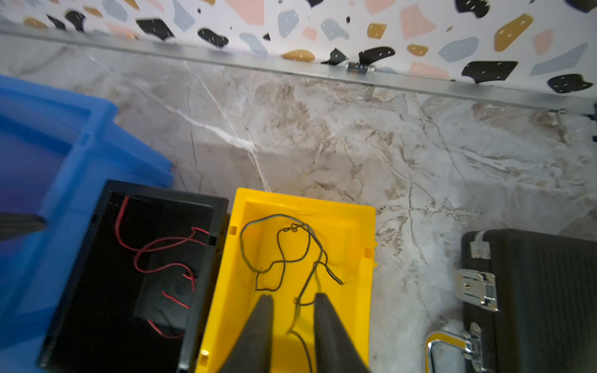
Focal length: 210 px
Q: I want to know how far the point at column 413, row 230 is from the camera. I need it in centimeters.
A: It's about 24.0 cm away.
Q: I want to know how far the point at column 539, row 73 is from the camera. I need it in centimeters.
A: It's about 26.3 cm away.
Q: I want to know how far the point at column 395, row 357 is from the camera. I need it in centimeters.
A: It's about 21.0 cm away.
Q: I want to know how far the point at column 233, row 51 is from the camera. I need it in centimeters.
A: It's about 33.8 cm away.
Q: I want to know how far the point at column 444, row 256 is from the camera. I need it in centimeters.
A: It's about 23.1 cm away.
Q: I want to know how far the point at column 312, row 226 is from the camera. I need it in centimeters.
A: It's about 24.1 cm away.
